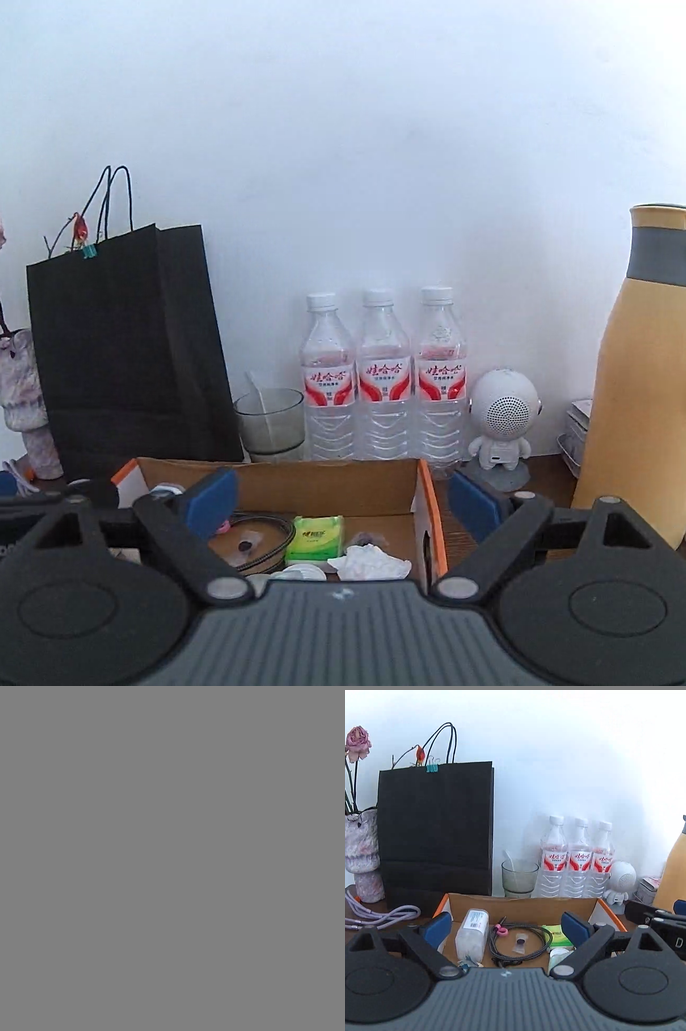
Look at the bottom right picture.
sensor-to-black paper bag seen at x=435, y=831 distance	0.35m.
depth reading for the white wall seen at x=560, y=755	0.41m.
the cardboard box seen at x=523, y=906 z distance from camera	0.40m.
depth to the spot at x=656, y=852	0.50m.
